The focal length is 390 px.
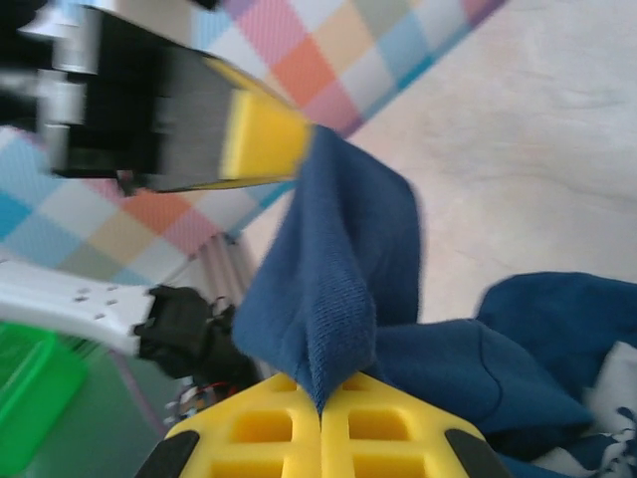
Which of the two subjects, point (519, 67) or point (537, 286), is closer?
point (537, 286)

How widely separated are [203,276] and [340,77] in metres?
0.429

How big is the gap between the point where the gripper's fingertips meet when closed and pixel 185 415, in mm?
482

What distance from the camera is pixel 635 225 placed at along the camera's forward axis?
13.22 inches

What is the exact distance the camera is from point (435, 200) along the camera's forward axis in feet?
1.597

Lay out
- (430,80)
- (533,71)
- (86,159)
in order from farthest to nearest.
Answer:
(430,80) → (533,71) → (86,159)

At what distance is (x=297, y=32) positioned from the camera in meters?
0.627

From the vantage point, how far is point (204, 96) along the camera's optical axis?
0.506 feet

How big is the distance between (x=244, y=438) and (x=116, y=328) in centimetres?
38.4

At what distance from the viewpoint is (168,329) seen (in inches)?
16.25

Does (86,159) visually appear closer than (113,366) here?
Yes

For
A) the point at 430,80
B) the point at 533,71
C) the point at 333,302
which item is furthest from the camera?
the point at 430,80

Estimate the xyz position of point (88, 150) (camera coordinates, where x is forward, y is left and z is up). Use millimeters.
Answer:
(163, 95, 38)

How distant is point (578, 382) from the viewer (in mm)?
262

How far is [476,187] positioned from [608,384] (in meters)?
0.262

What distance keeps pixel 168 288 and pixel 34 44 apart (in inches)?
11.60

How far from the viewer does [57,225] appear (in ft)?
2.090

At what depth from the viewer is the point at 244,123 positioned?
0.148 m

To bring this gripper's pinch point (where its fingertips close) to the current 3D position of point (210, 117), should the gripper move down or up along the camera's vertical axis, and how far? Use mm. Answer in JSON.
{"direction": "up", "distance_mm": 84}

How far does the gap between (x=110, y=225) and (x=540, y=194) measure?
0.645m

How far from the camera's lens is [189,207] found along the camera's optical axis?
710 millimetres

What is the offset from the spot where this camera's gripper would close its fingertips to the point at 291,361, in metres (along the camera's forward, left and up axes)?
(-0.015, 0.006, 0.011)

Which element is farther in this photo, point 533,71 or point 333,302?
point 533,71

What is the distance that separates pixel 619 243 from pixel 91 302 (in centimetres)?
50.5

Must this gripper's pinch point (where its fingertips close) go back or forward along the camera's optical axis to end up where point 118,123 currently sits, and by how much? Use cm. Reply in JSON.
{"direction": "forward", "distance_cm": 6.9}

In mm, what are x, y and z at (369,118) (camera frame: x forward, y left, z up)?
(751, -107, 235)

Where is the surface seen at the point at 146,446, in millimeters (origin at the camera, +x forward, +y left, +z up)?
(521, 225, -277)
